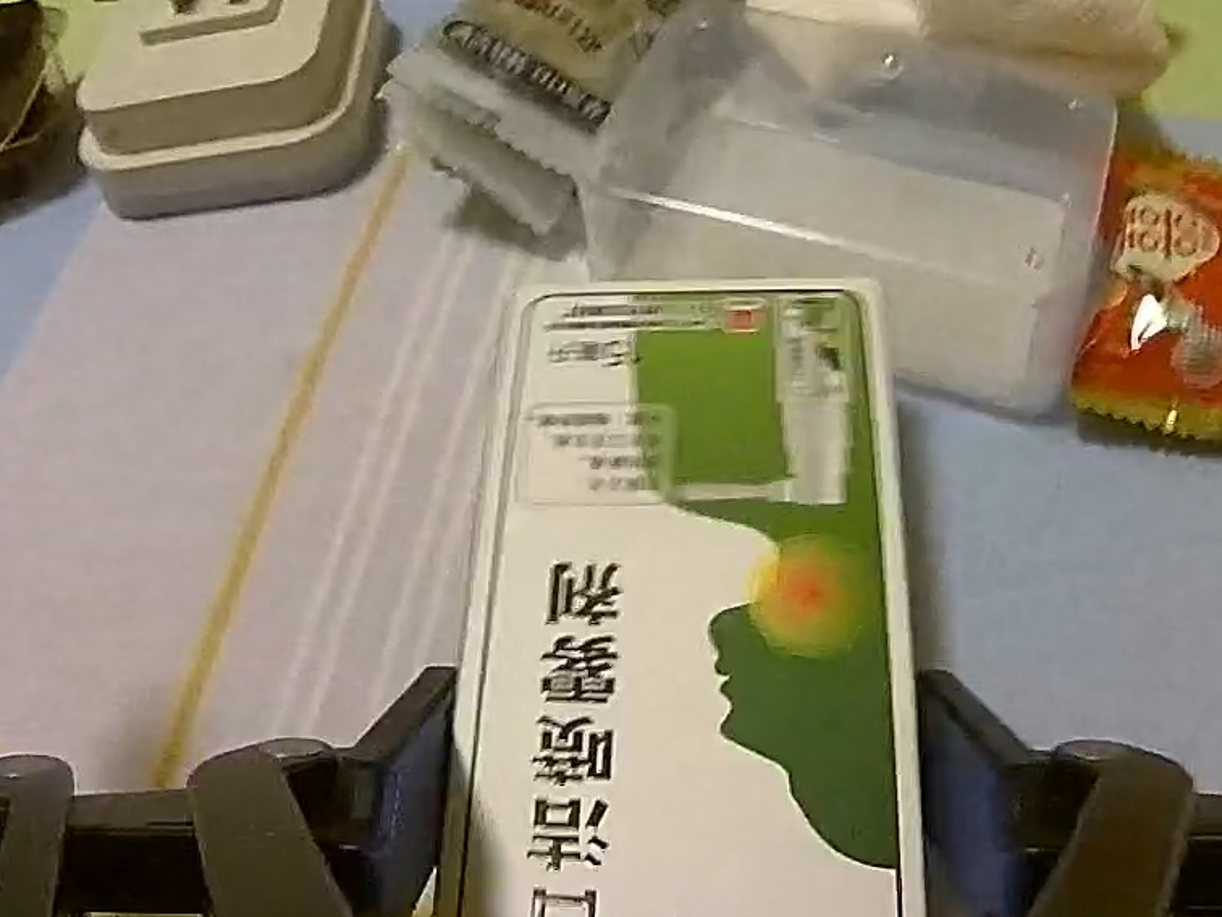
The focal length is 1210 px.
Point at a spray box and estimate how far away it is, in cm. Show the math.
Position in the image: (691, 631)
Endpoints: (463, 662), (912, 650)
Apparent span = sqrt((912 - 463)**2 + (662 - 650)**2) = 449 px
Actual span ~ 4.8 cm
Depth = focal length * actual span / apparent span = 1210 * 4.8 / 449 = 12.9 cm
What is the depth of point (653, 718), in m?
0.122
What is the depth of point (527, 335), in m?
0.172
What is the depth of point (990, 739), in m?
0.113
